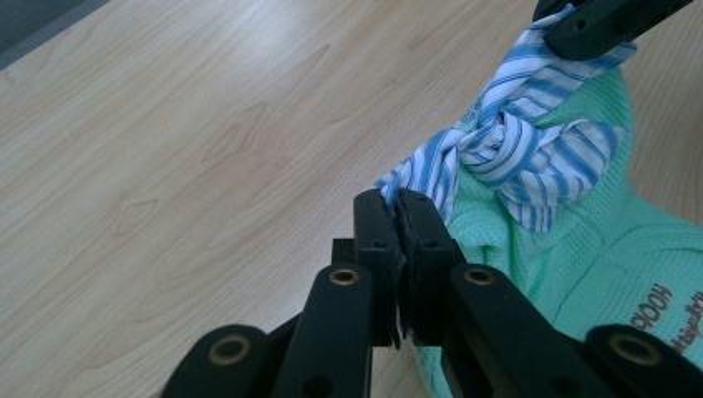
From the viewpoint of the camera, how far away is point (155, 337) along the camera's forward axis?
19.4cm

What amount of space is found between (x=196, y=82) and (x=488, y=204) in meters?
0.23

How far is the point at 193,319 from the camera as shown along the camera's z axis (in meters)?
0.20

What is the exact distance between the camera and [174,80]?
26.8 centimetres

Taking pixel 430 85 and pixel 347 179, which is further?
pixel 430 85

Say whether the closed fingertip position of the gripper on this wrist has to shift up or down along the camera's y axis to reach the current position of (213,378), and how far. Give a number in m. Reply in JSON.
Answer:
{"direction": "down", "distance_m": 0.018}

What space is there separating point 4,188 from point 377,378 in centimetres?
26.4

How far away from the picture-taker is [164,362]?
0.619 ft

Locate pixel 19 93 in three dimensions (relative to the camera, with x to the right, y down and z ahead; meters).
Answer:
(-0.248, -0.079, 0.266)

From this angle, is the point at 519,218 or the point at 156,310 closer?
the point at 519,218

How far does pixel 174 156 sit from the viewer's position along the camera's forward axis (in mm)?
241

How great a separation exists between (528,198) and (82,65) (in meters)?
0.33

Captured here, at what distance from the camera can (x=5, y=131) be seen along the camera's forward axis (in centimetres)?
25.2

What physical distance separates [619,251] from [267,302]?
0.662 ft

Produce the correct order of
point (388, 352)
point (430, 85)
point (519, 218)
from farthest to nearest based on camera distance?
point (430, 85) → point (388, 352) → point (519, 218)

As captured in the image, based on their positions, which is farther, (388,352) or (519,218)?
(388,352)

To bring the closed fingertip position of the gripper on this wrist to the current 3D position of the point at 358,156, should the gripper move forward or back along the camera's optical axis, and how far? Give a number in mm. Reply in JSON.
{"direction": "forward", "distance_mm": 125}

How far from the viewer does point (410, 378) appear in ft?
0.60

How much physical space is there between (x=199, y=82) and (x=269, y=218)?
0.13 m

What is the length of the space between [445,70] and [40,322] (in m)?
0.30

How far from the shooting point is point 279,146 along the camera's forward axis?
243 mm

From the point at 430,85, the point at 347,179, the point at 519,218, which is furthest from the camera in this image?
the point at 430,85

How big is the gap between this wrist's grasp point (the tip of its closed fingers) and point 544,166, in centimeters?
5.6

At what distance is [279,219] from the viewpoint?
221mm

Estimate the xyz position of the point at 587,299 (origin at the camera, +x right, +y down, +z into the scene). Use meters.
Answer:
(0.128, 0.054, 0.194)

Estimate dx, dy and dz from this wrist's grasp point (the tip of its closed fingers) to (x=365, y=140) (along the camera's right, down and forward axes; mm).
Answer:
(0, -47, 130)

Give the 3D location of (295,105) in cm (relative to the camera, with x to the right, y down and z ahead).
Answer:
(-4.0, -6.7, 25.7)
